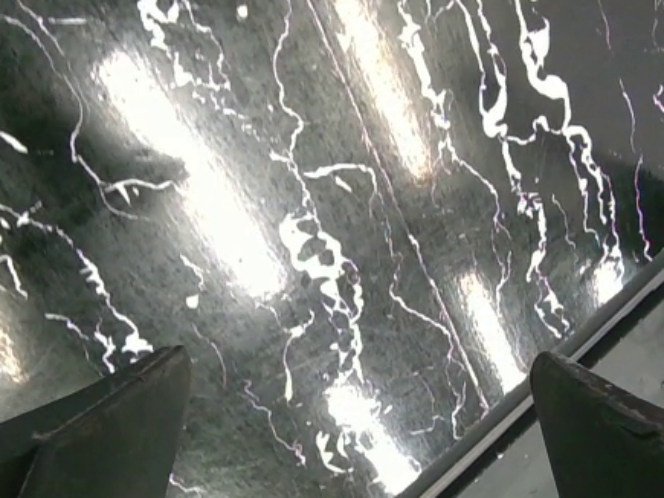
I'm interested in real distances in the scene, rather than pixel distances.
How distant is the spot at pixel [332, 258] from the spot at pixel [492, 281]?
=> 11.6 cm.
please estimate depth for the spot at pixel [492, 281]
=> 36.3 cm.
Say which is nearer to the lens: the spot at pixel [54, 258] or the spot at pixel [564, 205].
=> The spot at pixel [54, 258].
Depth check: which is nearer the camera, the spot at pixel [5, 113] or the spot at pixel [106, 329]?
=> The spot at pixel [5, 113].
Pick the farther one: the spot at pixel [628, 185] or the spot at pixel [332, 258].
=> The spot at pixel [628, 185].
